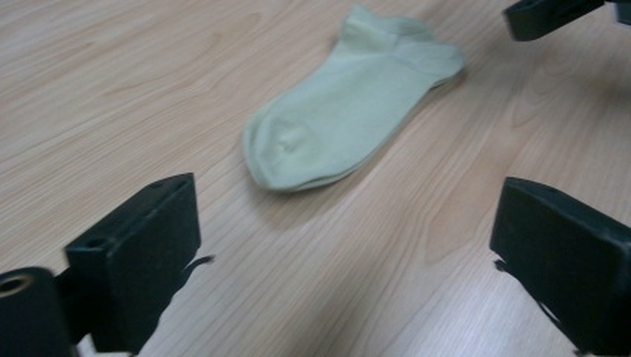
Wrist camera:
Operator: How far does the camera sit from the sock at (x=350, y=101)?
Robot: 21.9 centimeters
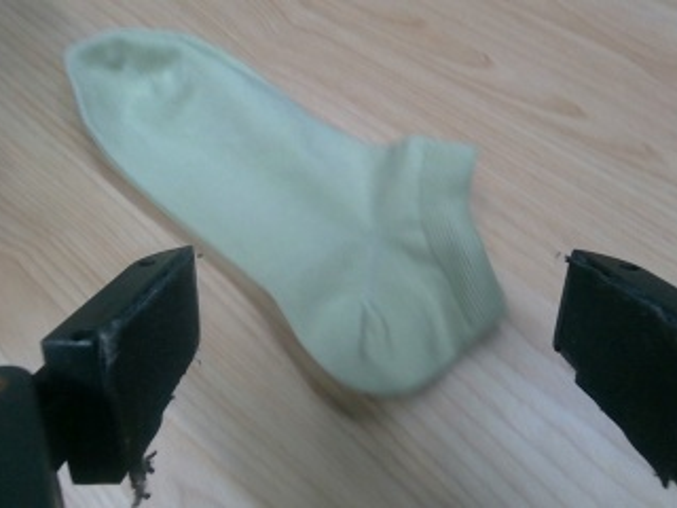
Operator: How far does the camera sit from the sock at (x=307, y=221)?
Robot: 17.5 centimeters
